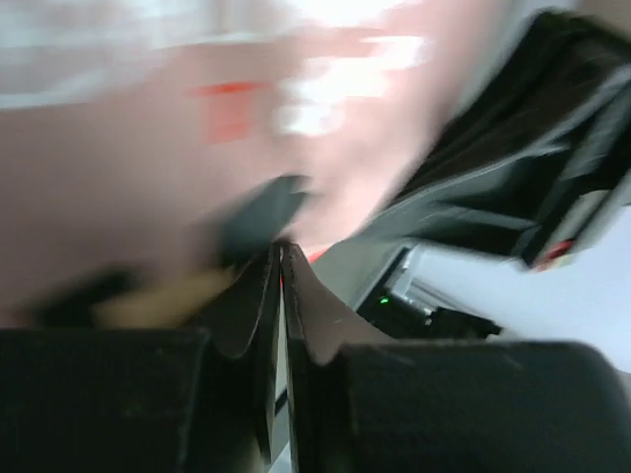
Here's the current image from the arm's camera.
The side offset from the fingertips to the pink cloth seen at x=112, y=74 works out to 3.3 cm left.
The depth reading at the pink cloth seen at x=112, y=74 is 8.8 cm.
